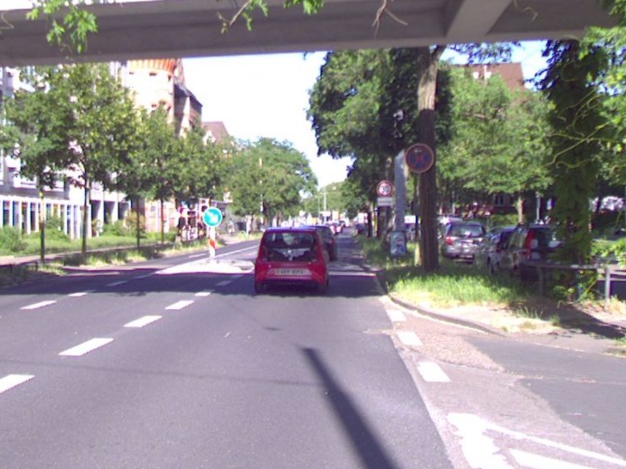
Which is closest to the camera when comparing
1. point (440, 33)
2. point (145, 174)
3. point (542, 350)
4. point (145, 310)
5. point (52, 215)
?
point (542, 350)

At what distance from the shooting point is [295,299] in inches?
778

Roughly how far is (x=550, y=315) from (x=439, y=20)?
538cm

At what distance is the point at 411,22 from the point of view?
49.7ft

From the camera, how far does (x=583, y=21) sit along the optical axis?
15.0 meters

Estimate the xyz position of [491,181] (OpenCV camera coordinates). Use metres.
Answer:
(14.48, -4.37, 73.88)

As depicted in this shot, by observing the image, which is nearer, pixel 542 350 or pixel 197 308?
pixel 542 350

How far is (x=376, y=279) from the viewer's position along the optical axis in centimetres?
2687

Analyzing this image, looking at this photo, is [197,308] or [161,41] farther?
[197,308]

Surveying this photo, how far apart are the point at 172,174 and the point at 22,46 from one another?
30027 mm

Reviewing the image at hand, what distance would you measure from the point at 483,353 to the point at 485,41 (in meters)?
5.92

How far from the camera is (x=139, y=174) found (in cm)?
3988

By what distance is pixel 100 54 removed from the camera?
50.2ft

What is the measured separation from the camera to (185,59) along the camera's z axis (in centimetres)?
1530

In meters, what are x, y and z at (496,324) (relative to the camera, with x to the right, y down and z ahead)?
(2.69, 1.30, 13.39)

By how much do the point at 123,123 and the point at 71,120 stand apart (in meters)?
5.46

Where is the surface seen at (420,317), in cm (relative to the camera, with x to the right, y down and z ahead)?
(184, 142, 1556)

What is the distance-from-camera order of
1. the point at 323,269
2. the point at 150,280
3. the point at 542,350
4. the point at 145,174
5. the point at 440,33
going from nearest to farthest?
the point at 542,350
the point at 440,33
the point at 323,269
the point at 150,280
the point at 145,174

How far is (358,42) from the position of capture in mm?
15134

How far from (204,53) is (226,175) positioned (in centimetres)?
4272

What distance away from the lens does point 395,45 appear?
15.1 m

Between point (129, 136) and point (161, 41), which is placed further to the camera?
point (129, 136)

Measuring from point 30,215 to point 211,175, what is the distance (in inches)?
534
